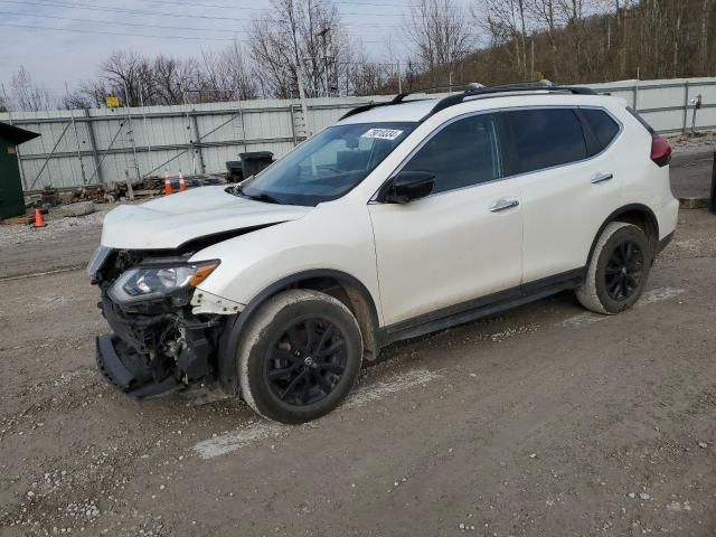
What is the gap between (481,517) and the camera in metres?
2.60

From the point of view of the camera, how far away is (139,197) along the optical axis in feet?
57.8

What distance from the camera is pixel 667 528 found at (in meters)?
2.47

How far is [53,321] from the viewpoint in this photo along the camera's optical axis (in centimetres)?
559

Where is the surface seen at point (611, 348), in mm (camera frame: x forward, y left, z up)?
(4305, -1876, -592)

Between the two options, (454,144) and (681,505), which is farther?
(454,144)

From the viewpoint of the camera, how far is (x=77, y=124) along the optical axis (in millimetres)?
19656

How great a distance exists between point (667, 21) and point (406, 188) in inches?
1749

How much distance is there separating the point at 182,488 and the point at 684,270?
18.2 ft

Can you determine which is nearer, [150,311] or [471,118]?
[150,311]

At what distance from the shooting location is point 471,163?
3980 mm

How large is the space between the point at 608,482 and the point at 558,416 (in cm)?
64

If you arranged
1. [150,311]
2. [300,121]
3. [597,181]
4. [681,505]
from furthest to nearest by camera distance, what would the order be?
[300,121], [597,181], [150,311], [681,505]

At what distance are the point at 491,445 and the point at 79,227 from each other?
1176 centimetres

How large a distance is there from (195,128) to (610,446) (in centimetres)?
2034

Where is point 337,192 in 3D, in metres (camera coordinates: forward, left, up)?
(3.61, 0.13, 0.47)

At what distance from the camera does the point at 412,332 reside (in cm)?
380

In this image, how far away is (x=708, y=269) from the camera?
6.15 metres

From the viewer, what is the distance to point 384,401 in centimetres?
368

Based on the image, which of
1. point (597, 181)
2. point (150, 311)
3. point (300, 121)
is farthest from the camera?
point (300, 121)

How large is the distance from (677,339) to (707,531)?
224 centimetres

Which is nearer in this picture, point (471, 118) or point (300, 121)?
point (471, 118)

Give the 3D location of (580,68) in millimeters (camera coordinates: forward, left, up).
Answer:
(40531, -15478, 13919)
